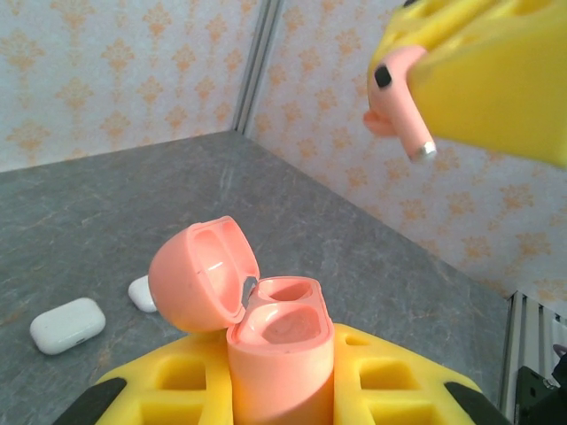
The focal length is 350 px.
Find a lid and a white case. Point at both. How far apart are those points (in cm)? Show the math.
Lid: at (199, 270), depth ≈ 6.1 cm
White case: at (77, 320), depth ≈ 33.6 cm
Gap in the image plane ≈ 20.6 cm
Depth gap = 33.6 - 6.1 = 27.5 cm
Straight-line distance = √(gap in the image plane² + depth gap²) = √(20.6² + 27.5²) = 34.4 cm
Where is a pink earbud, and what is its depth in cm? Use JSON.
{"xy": [392, 115], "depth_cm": 7.8}
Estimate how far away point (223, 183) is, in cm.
66.0
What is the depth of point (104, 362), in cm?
33.2
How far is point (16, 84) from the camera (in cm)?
48.3
